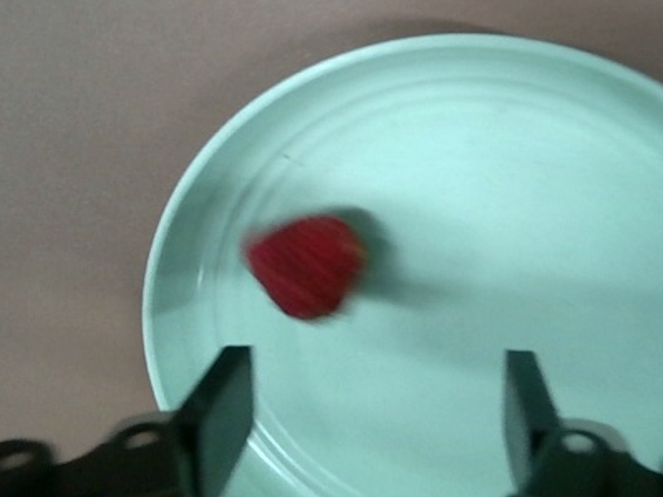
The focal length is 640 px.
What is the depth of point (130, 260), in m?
0.222
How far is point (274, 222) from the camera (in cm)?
19.9
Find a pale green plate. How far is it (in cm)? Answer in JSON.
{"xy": [566, 211], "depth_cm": 19.0}
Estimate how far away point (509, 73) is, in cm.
17.3
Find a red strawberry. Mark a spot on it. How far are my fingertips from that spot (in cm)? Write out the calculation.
Where the fingertips would meet: at (377, 402), depth ≈ 16.4 cm
Red strawberry: at (307, 260), depth ≈ 17.9 cm
Ahead = object depth - fingertip depth = 17.9 - 16.4 = 1.5 cm
Right of the fingertips ≈ -2.0 cm
Down from the fingertips ≈ -3.4 cm
Total distance = √(ahead² + right² + down²) = √(1.5² + (-2.0)² + (-3.4)²) = 4.2 cm
